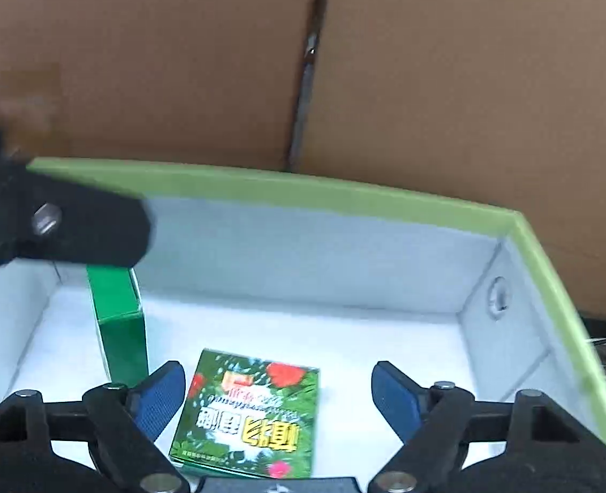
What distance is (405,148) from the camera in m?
0.218

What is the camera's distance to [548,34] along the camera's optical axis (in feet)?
0.526

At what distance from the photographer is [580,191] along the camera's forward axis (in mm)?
221

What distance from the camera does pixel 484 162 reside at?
219mm

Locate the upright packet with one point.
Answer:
(120, 321)

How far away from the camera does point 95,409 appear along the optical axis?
7.6 cm

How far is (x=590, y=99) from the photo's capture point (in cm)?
17.8

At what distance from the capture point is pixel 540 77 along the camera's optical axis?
0.179 m

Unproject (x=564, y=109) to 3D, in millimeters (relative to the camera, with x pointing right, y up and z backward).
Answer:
(155, 82, -188)

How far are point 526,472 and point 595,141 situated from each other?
23.1 centimetres

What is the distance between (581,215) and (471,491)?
260 millimetres

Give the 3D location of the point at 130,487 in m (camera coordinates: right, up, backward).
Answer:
(-0.027, -0.039, -0.051)

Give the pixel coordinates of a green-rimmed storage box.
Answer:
(336, 193)

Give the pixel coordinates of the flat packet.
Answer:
(248,417)

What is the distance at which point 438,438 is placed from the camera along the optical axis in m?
0.069
